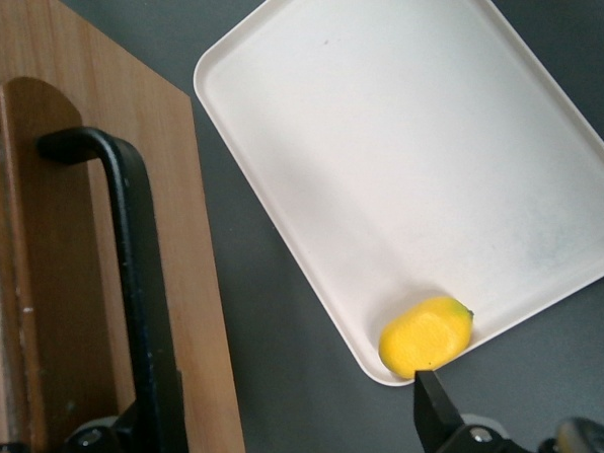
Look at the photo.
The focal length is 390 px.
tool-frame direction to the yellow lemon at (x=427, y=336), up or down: down
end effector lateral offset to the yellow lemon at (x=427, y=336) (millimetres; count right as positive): +94
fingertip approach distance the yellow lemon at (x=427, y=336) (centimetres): 15
